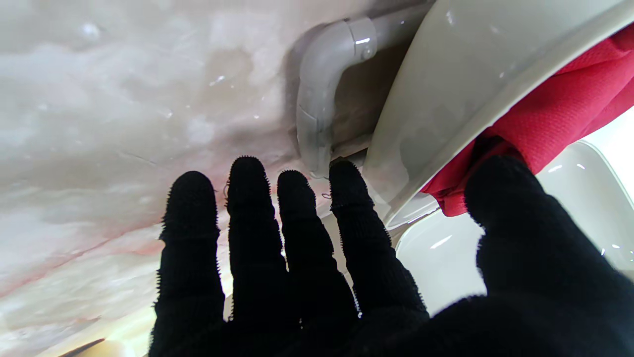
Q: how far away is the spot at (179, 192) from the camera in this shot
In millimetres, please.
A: Close to 98 millimetres.
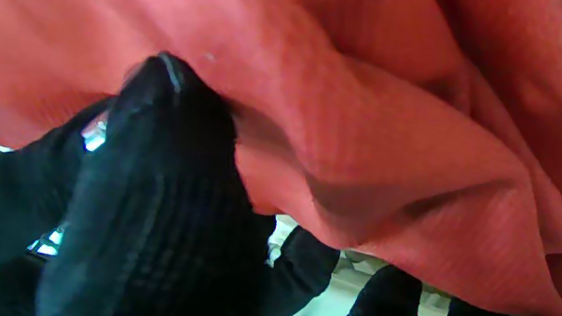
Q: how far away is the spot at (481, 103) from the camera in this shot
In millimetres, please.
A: Close to 81 millimetres.
